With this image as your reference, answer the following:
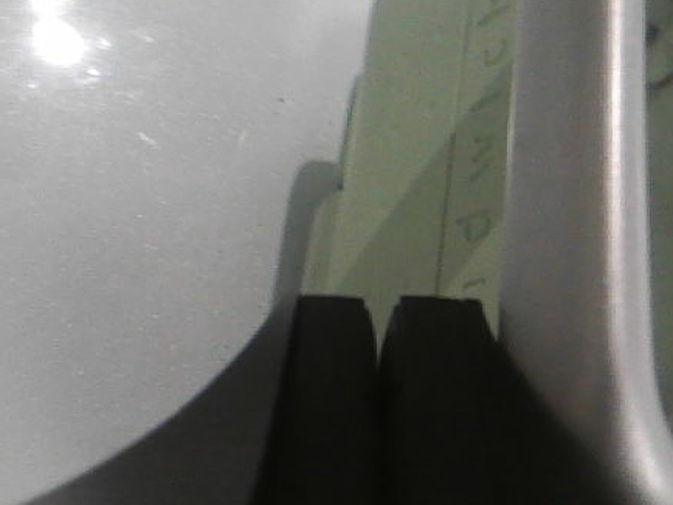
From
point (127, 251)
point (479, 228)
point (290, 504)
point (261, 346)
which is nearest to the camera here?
point (290, 504)

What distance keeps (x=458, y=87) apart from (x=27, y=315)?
0.19 m

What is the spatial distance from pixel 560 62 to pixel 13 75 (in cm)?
27.0

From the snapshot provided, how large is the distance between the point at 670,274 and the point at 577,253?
0.04 meters

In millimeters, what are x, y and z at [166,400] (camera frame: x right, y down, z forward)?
(-67, 58, 313)

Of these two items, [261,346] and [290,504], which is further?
[261,346]

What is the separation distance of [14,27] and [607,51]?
28.6 centimetres

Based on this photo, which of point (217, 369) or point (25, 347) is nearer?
point (25, 347)

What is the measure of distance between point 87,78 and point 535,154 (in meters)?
0.27

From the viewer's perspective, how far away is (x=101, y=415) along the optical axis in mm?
304

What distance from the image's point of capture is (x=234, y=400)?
8.8 cm

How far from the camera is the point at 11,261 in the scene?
302mm

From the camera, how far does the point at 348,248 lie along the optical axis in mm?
240

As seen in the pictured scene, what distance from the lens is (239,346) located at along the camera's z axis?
32.9cm

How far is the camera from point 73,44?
0.33m

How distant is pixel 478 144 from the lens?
0.19 metres

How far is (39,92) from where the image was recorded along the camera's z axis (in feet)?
1.05

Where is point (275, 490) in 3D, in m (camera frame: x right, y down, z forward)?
(-0.006, 0.023, 0.078)

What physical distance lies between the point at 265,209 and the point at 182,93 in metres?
0.07

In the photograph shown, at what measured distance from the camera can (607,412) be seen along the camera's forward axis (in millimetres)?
90

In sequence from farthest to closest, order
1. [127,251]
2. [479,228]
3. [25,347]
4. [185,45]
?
[185,45]
[127,251]
[25,347]
[479,228]

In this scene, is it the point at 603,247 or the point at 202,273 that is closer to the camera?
the point at 603,247

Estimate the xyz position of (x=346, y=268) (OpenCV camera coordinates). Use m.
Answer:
(0.003, 0.005, 0.237)
